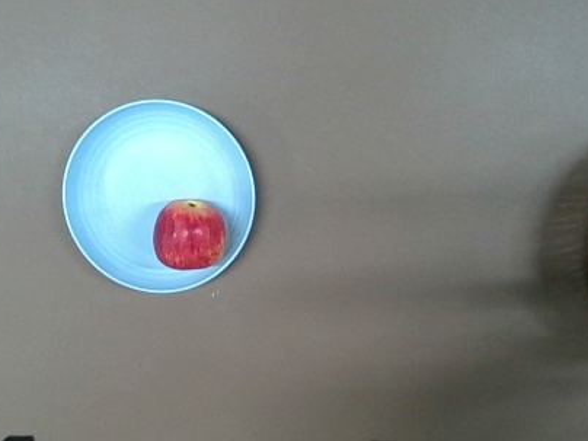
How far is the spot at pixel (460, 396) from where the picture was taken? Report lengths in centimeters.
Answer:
Depth: 64.7 cm.
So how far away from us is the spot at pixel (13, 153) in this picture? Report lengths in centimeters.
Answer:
57.8 cm from the camera.
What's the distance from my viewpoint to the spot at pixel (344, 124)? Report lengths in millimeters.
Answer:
Its depth is about 597 mm.
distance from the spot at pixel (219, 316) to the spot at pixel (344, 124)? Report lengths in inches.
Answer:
Roughly 9.7 in.
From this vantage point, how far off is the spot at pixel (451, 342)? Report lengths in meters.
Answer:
Close to 0.638 m.
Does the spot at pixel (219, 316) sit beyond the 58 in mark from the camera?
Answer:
no
